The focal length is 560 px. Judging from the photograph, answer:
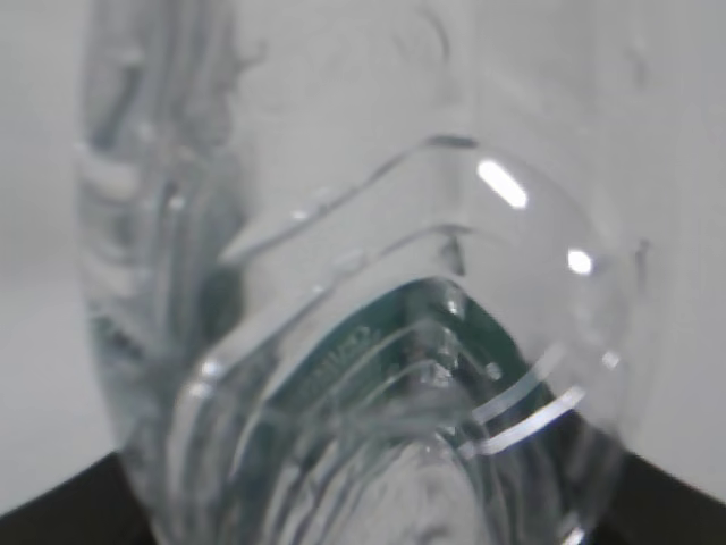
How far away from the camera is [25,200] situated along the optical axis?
0.278 metres

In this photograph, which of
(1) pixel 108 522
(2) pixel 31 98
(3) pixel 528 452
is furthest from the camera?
(2) pixel 31 98

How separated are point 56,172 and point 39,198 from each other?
0.016 metres

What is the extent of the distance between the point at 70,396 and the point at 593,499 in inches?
13.60

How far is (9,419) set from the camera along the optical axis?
0.307 meters

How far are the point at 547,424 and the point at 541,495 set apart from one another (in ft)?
0.039

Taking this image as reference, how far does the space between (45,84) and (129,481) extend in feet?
0.836

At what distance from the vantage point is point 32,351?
30.7cm

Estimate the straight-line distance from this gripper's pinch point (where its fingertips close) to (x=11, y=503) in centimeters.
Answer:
31.3

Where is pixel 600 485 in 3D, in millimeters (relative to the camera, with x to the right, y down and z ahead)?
(30, 30, 72)

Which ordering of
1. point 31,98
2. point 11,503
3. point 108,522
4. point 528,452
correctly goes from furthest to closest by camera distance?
1. point 11,503
2. point 31,98
3. point 528,452
4. point 108,522

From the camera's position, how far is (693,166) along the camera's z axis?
0.354 meters

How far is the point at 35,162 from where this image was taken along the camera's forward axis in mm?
275

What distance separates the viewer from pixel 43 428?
329mm

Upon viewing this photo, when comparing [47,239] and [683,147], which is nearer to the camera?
[47,239]

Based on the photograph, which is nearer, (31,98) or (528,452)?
(528,452)

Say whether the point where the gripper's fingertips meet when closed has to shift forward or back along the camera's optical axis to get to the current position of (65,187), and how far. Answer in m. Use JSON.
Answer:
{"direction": "forward", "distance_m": 0.173}

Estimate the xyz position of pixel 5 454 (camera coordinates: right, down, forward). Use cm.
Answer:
(-20.1, 11.3, 31.1)

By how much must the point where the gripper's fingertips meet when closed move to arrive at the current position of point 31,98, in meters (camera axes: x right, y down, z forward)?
(-0.155, -0.098, 0.142)

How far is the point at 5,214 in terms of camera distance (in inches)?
10.68

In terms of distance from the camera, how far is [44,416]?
32.7cm

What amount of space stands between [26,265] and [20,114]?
3.03 inches

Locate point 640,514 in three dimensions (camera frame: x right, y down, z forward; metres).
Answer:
(0.031, 0.030, 0.063)

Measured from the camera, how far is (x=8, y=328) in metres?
0.290

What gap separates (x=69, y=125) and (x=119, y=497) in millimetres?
266

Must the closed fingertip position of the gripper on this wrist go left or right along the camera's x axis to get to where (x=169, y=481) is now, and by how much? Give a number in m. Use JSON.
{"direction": "left", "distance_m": 0.025}
